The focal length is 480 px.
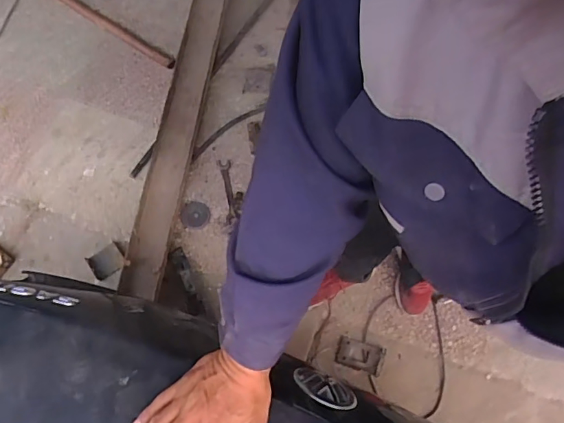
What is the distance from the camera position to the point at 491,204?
0.302 meters

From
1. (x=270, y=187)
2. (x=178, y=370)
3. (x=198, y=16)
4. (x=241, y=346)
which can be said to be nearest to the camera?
(x=270, y=187)

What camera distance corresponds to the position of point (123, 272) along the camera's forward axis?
4.698 feet

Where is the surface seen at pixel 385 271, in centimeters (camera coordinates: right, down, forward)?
(32.4, 18.9, 150.6)

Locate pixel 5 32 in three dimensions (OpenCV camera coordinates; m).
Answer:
(-0.989, -0.639, 1.710)

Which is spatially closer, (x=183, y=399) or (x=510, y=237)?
(x=510, y=237)

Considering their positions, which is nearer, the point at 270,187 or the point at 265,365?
the point at 270,187

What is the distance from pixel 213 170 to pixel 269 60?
1.487ft

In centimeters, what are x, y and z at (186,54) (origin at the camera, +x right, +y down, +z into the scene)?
(-32.8, -53.9, 164.4)

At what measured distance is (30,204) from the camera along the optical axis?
1523 mm

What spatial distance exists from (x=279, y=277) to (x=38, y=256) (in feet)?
4.195

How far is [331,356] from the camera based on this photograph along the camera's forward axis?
4.738 feet

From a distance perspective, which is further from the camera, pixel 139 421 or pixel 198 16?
pixel 198 16

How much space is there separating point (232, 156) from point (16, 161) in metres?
0.714

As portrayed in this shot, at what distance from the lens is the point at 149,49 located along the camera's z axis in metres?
1.685

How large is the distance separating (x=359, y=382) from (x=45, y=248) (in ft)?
3.461

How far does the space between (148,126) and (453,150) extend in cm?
145.5

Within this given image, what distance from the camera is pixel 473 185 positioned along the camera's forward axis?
304 mm

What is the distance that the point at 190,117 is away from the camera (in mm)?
1611

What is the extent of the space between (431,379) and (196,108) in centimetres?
114.4

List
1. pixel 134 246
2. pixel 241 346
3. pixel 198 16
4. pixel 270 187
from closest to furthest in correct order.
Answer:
1. pixel 270 187
2. pixel 241 346
3. pixel 134 246
4. pixel 198 16

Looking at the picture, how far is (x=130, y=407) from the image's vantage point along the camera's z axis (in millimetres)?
590

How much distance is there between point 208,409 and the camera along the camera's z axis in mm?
554
